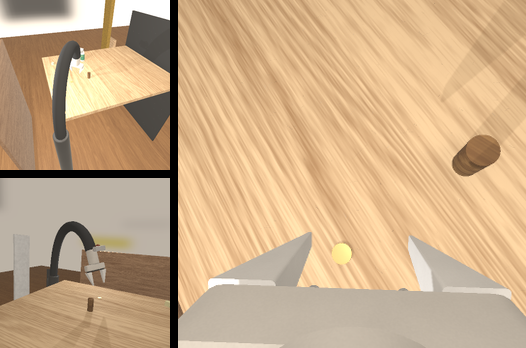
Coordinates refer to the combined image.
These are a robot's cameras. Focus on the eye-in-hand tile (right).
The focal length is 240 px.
Which one is less deep in the scene, the cylinder at x=476, y=155 or the coin at x=341, y=253?

The cylinder

I need to know: is the spot at x=374, y=17 nearer the camera than the spot at x=432, y=155 is? (Y/N)

N

How far is the cylinder at x=476, y=155 from the coin at x=341, y=253 in mm?

163 mm

Estimate the distance between the camera and the spot at x=484, y=184. (Unit: mm)

247 mm

